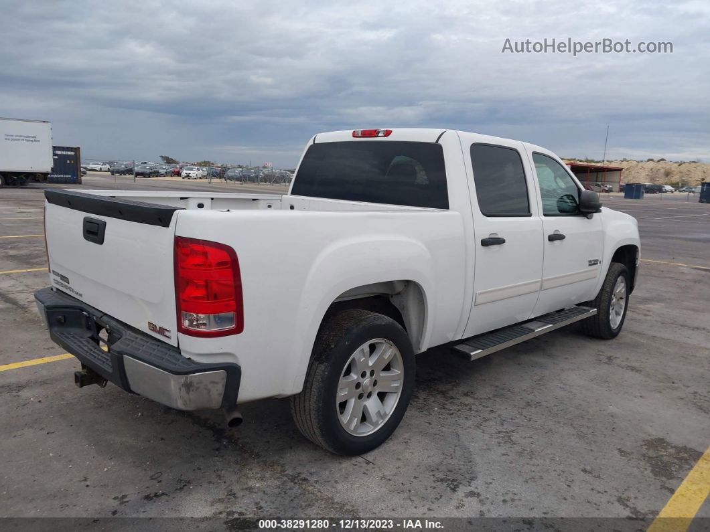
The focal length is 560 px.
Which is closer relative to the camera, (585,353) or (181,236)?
(181,236)

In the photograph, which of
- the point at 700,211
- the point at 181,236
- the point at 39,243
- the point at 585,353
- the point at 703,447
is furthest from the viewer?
the point at 700,211

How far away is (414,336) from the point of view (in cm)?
364

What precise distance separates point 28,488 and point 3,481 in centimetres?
17

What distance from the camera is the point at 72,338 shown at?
130 inches

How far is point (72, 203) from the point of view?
3.29m

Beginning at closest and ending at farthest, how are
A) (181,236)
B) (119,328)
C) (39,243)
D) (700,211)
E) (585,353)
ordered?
(181,236) < (119,328) < (585,353) < (39,243) < (700,211)

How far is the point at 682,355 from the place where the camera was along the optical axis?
17.7ft

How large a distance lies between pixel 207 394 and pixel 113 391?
1834mm

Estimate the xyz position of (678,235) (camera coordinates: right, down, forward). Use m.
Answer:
(10.01, -0.95, 17.45)

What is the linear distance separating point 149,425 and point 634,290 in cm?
739

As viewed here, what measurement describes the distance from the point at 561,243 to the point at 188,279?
3.28 m

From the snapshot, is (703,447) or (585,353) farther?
(585,353)

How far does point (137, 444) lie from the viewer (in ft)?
10.9

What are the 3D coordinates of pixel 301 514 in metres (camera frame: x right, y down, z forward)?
(-0.26, 1.19, 2.71)

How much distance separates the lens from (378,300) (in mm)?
3604

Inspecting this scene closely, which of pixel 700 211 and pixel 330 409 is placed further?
pixel 700 211

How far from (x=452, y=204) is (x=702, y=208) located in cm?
3928

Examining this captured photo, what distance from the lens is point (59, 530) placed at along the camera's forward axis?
99.9 inches

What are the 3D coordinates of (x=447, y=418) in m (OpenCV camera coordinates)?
(0.62, 1.02, 3.79)

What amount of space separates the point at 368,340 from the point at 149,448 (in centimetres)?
143

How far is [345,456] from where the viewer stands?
3207 mm

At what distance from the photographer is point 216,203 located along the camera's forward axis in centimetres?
459
